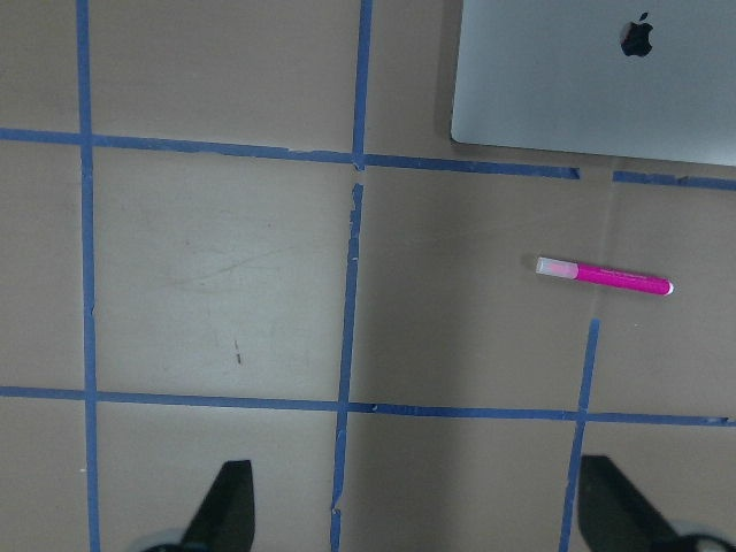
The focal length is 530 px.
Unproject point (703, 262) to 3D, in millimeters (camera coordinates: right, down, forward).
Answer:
(322, -15, 515)

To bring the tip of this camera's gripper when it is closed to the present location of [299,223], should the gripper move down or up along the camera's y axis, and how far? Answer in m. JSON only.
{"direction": "up", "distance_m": 0.108}

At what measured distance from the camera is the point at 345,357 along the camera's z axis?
1.696ft

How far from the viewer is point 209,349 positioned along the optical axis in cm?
51.0

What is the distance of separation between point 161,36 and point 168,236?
0.172m

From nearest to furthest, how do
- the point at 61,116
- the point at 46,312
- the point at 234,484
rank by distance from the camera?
the point at 234,484 < the point at 61,116 < the point at 46,312

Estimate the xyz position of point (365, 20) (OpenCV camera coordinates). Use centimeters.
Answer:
(-0.5, -22.4, 46.2)

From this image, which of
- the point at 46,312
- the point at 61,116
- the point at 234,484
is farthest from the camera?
the point at 46,312

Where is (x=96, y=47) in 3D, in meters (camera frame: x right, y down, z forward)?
(-0.236, -0.198, 0.456)

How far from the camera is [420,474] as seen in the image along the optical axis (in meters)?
0.542

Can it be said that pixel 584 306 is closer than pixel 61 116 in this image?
No

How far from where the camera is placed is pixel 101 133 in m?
0.470

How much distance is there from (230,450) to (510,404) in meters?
0.282

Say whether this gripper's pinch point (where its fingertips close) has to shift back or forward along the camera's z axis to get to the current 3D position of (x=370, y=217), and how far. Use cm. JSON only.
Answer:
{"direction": "forward", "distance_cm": 33.3}

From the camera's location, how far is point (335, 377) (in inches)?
20.49

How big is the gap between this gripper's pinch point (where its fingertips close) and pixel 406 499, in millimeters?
423

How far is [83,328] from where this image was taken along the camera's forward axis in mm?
500

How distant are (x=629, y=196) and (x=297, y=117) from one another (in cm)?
31.6

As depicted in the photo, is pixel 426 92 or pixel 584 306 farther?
pixel 584 306

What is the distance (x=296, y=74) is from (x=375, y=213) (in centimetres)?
14.0

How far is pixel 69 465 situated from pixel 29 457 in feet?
0.128

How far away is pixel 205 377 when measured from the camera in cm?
51.4

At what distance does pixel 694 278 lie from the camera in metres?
0.518

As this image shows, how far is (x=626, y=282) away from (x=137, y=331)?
0.463m

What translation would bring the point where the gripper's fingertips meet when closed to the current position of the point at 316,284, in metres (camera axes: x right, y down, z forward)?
(-0.064, -0.051, 0.343)

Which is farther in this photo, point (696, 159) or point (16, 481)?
point (16, 481)

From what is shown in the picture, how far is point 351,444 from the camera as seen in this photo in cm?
53.3
